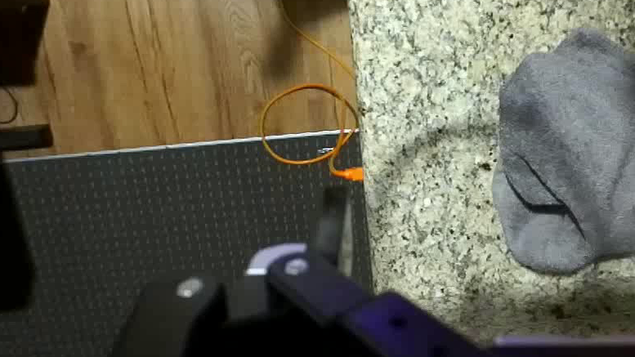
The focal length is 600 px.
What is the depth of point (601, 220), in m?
0.53
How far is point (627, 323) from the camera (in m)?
0.62
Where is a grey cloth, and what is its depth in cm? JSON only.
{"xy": [614, 118], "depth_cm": 53.4}
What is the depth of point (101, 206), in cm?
154.4
